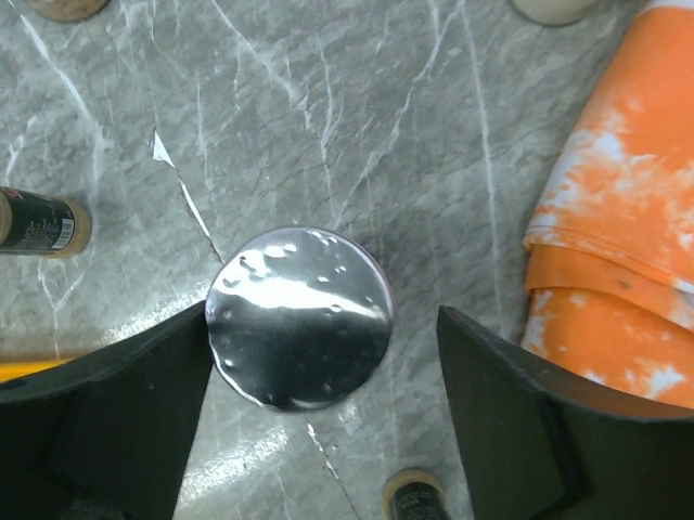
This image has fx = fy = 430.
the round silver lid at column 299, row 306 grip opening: 5.4 cm
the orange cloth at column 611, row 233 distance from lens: 23.6 cm
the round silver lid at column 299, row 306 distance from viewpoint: 12.4 cm
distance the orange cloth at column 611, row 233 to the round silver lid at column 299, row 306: 19.9 cm
